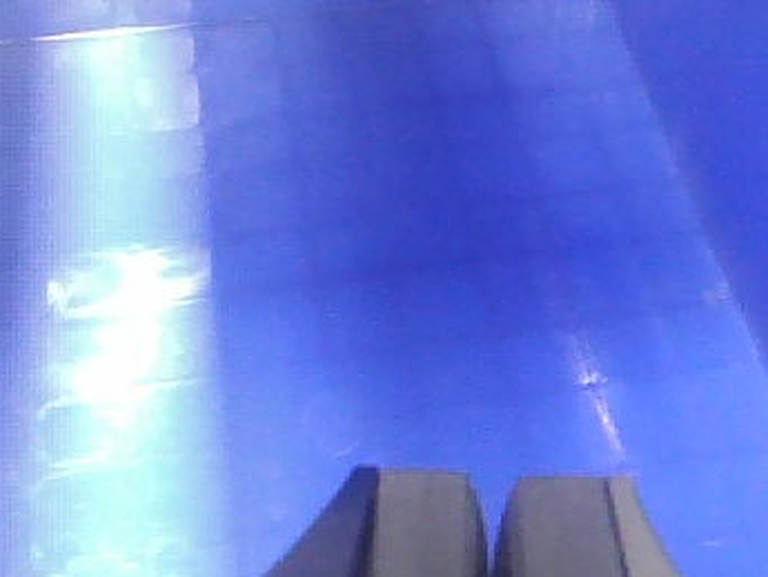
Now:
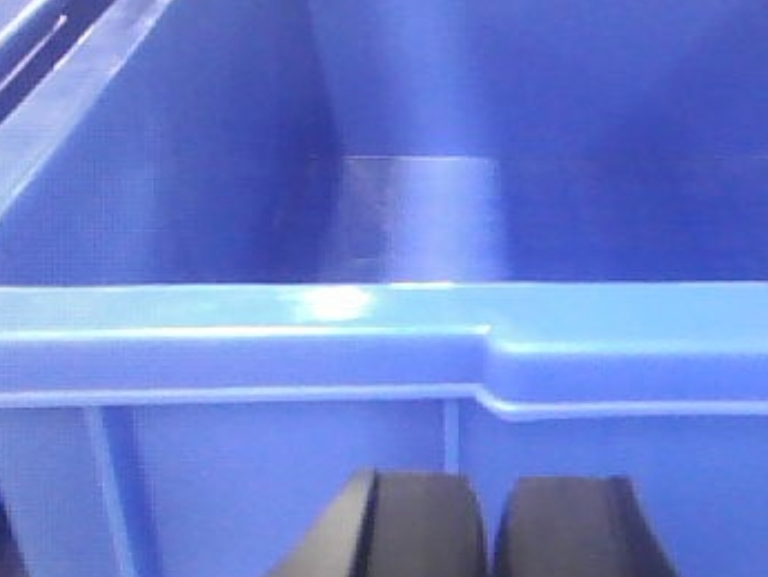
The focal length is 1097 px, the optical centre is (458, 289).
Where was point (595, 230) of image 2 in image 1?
[321, 164]
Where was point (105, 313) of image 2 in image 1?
out of view
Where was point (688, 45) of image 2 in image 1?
out of view
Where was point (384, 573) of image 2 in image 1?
on the gripper
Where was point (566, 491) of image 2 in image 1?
moved
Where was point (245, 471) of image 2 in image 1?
out of view
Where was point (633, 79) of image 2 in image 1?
out of view
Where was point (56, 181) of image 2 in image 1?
out of view
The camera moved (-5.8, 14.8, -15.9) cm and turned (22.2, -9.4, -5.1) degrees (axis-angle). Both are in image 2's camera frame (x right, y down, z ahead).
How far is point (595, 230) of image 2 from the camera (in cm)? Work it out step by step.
Same point in image 1: (321, 164)
Lens distortion: small
Without the rotation = (321, 164) rotated by (-22.2, 9.4, 5.1) degrees = (495, 593)
Disparity in y = 593 - 230 = 363 px
Pixels from centre = 593 - 289 = 304 px
Depth = (focal length * move down - pixels from centre * move ahead) / disparity = (1097 * 14.8 - 304 * (-15.9)) / 363 = (16235.6 - (-4833.6)) / 363 = 21069.2 / 363 = 58.0 cm
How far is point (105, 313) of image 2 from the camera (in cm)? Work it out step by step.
Same point in image 1: out of view, so can't triangulate
Estimated depth ~ 19.5 cm
